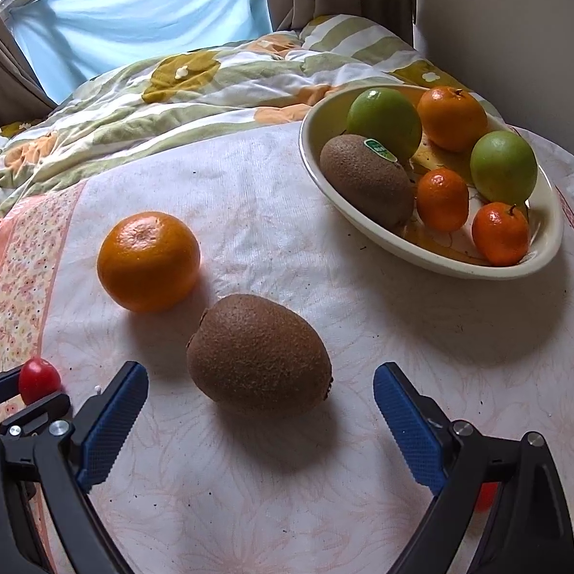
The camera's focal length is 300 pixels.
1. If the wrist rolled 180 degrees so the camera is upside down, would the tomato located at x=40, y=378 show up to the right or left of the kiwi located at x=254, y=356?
Right
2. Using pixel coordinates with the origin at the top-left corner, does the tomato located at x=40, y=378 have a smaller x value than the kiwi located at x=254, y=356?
Yes
